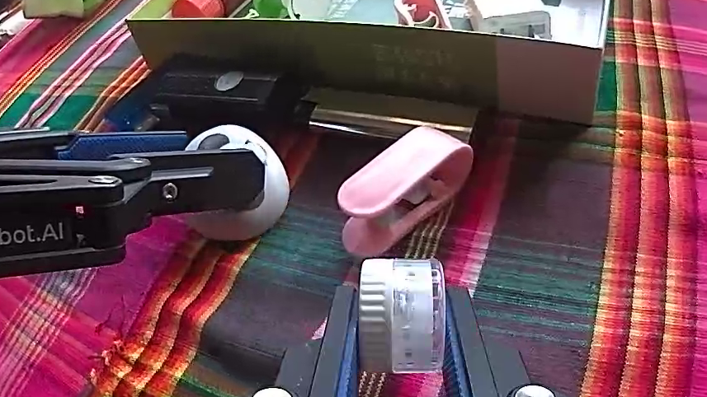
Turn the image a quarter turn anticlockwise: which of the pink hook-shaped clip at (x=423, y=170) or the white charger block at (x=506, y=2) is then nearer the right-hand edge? the pink hook-shaped clip
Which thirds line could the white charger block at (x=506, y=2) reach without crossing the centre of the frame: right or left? right
